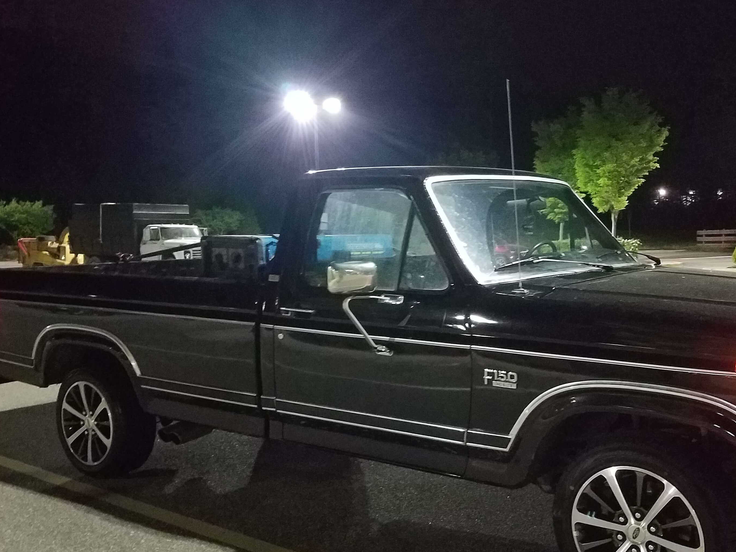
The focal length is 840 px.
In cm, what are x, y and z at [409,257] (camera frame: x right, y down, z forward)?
(22, -10, 441)

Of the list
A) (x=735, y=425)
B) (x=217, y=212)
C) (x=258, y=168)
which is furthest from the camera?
(x=258, y=168)

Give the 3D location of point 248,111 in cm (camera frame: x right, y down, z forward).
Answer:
(-725, -1007, 5214)

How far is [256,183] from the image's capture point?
157ft

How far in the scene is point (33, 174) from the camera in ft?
161

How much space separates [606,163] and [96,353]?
25418 mm

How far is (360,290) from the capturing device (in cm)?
404

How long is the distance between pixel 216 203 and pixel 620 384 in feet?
139

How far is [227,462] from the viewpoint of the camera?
6.27 m

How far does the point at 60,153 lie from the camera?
49.9 m

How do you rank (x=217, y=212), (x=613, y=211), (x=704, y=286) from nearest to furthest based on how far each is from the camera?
(x=704, y=286)
(x=613, y=211)
(x=217, y=212)

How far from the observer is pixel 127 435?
5.76 meters

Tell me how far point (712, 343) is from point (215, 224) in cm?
3777

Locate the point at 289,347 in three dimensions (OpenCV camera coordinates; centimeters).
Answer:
(-43, 40, 473)

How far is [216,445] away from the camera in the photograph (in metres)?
6.73

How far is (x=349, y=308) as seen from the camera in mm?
4429

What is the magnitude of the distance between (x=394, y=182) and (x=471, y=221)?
46cm

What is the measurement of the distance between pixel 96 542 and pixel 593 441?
280 cm

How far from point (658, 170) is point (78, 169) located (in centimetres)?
3720

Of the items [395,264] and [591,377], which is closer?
[591,377]

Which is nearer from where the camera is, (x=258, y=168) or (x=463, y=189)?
(x=463, y=189)

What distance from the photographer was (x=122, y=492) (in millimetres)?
5645

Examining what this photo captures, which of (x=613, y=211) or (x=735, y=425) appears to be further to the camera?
(x=613, y=211)
